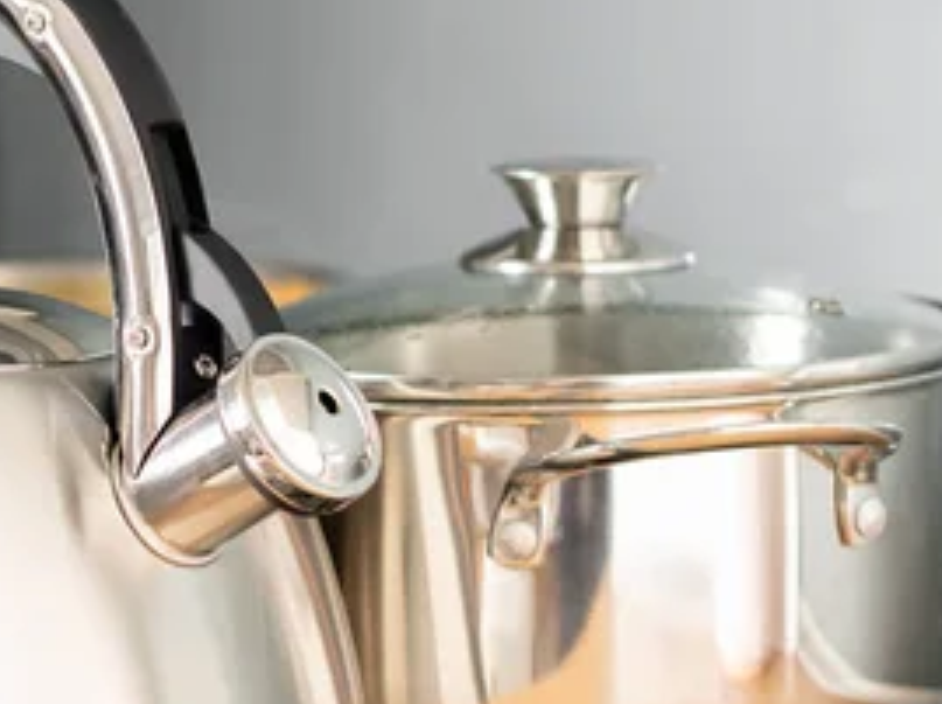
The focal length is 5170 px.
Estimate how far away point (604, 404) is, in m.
1.414
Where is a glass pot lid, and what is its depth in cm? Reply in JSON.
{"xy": [611, 313], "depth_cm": 145.9}
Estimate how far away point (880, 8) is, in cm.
170.9
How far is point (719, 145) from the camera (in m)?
1.784
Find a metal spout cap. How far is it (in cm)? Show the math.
Pixel: (257, 450)
Edges: (138, 527), (358, 390)
Size in the image = sqrt((358 - 138)^2 + (527 - 390)^2) = 259 px
Physical size ≈ 6.6 cm
Distance from the camera = focal length * physical size / size in the image = 5170 * 6.6 / 259 = 131.7 cm
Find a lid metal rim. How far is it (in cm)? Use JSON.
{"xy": [681, 380], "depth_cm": 141.1}
